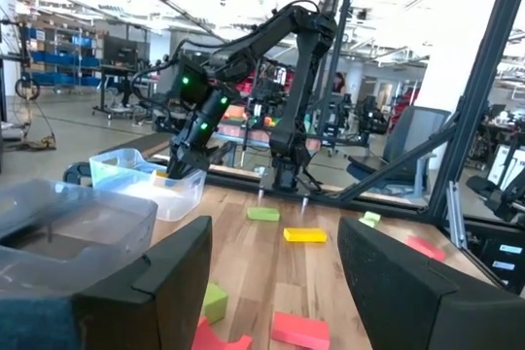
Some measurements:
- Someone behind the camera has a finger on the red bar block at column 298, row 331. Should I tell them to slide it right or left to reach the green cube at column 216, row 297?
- Left
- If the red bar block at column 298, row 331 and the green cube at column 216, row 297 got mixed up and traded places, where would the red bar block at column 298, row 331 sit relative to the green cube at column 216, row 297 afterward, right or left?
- Left
